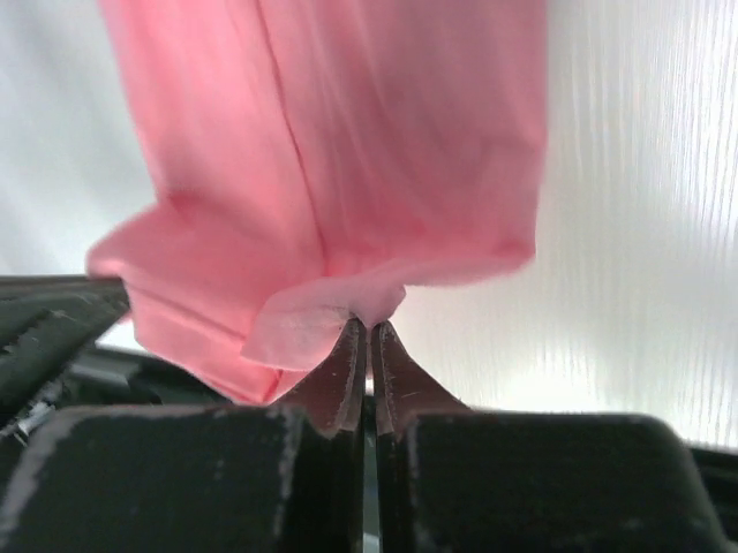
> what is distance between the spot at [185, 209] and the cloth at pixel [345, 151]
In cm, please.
11.2
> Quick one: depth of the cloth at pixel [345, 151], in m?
0.216
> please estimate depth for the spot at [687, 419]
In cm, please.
20.7
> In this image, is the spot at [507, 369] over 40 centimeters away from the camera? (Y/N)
N.
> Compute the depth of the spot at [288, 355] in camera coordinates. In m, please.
0.191
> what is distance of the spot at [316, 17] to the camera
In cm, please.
19.3
